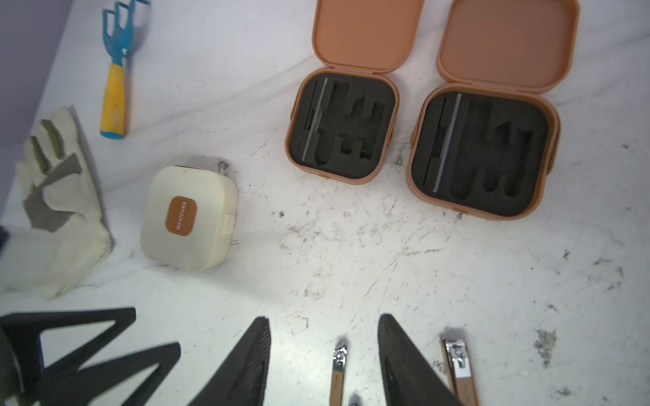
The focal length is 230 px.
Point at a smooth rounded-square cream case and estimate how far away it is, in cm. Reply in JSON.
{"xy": [190, 217], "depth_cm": 25.8}
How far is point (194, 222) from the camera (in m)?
0.256
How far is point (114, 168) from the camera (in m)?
0.335
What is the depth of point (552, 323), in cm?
18.8
